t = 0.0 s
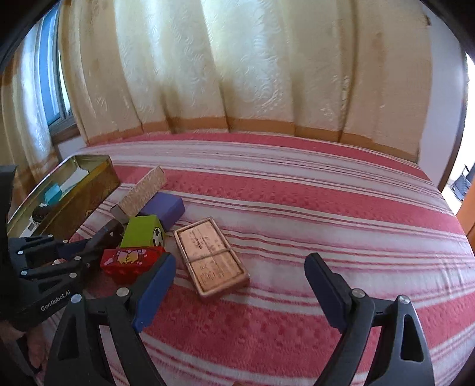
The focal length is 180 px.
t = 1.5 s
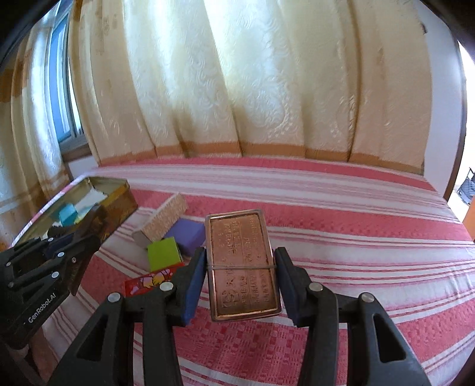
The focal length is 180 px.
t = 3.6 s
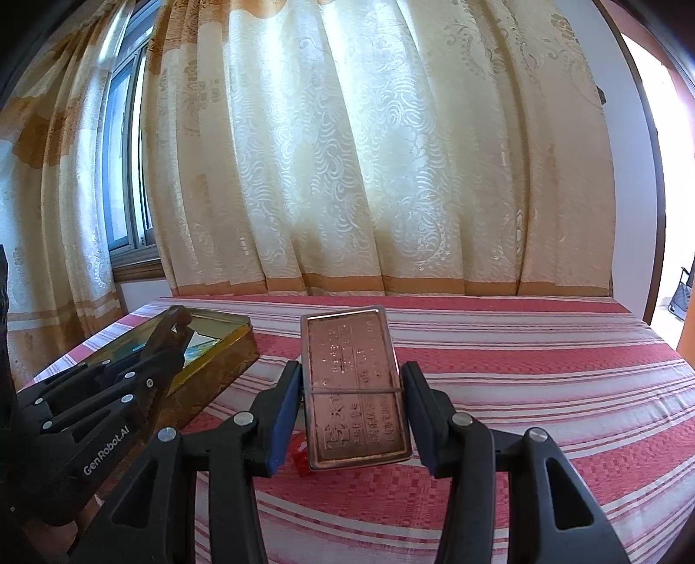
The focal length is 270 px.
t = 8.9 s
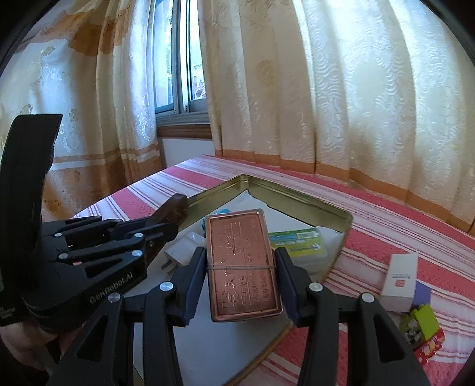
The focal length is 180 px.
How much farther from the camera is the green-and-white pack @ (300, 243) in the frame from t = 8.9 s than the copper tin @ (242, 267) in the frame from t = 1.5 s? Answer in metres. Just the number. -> 0.084
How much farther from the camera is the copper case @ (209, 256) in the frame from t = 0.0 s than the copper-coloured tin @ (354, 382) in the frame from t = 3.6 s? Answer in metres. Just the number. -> 0.036
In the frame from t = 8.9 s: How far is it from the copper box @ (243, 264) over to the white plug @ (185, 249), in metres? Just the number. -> 0.114
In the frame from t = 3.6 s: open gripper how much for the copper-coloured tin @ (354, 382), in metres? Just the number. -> 0.040
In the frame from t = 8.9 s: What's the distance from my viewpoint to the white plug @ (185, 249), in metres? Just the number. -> 0.200
